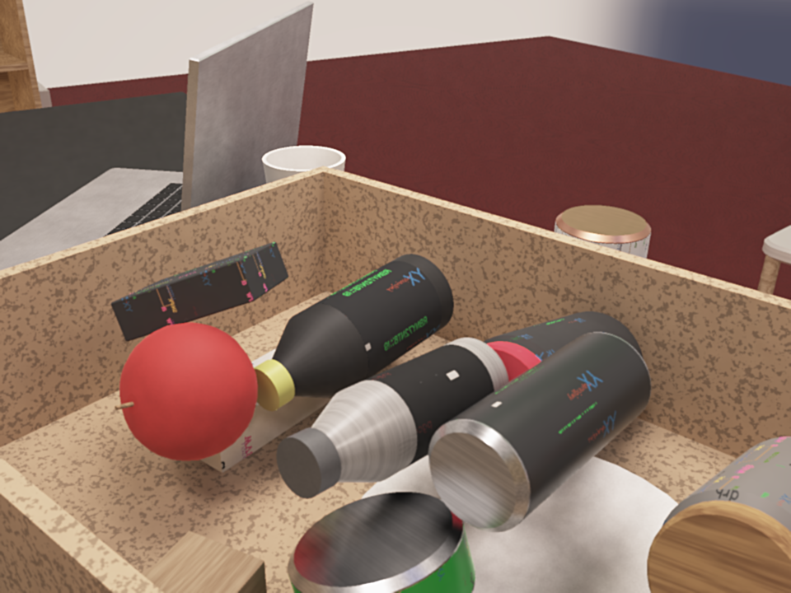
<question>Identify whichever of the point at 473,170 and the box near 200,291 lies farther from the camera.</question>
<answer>The point at 473,170.</answer>
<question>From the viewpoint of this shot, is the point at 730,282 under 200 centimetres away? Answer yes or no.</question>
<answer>No.</answer>
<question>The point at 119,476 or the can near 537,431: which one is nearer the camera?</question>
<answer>The can near 537,431.</answer>
